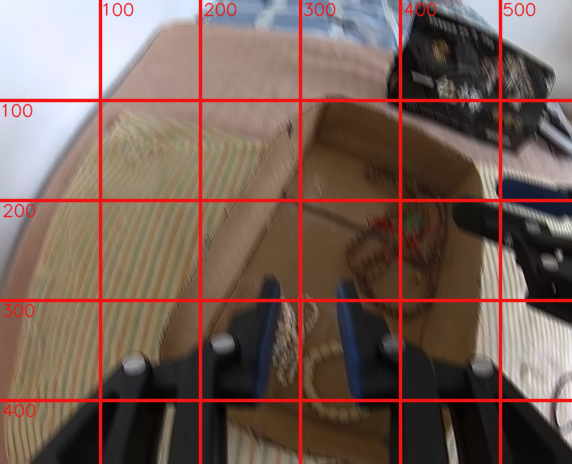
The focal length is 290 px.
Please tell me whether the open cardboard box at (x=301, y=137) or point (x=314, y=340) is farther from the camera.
the open cardboard box at (x=301, y=137)
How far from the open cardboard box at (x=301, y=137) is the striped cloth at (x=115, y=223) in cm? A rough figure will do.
19 centimeters
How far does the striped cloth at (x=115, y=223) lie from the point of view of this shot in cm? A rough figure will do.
23 centimeters
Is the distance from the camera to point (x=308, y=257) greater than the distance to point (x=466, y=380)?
yes
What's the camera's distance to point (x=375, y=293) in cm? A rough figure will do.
23 centimeters
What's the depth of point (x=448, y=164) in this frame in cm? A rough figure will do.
24 centimeters
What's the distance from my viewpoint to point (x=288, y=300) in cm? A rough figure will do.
22 centimeters
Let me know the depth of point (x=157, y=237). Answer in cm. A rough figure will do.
23 centimeters
